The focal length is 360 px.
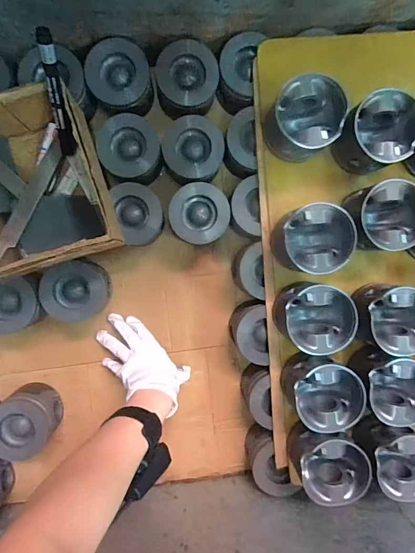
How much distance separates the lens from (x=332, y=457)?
1.527 ft

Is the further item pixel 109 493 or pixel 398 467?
pixel 398 467

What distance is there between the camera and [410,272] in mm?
519

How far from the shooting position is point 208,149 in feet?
1.726

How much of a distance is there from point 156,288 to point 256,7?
42.1cm

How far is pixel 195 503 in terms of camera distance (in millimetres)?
558

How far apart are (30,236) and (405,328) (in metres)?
0.504

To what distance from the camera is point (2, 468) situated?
1.855 feet

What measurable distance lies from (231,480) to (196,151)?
0.535 m

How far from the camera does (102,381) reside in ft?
1.996

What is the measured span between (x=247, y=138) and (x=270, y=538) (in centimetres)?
55.5

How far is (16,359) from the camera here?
59.8 centimetres

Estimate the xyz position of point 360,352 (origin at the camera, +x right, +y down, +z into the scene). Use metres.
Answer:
(0.224, 0.112, 0.525)

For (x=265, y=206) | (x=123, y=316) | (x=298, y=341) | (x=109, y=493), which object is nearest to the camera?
(x=109, y=493)

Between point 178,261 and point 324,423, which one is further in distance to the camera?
point 178,261

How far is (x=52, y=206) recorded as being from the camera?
1.564ft

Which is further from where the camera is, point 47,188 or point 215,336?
point 215,336

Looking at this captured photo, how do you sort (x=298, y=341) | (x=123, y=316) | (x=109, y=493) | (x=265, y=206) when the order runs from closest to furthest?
(x=109, y=493)
(x=298, y=341)
(x=265, y=206)
(x=123, y=316)

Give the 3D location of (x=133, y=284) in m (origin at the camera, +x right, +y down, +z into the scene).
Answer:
(-0.123, 0.013, 0.593)

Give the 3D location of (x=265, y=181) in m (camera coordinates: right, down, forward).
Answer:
(0.083, -0.136, 0.511)

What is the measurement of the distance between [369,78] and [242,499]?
67.3 centimetres

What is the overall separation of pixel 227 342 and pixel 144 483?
0.866ft

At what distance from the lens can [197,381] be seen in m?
0.609
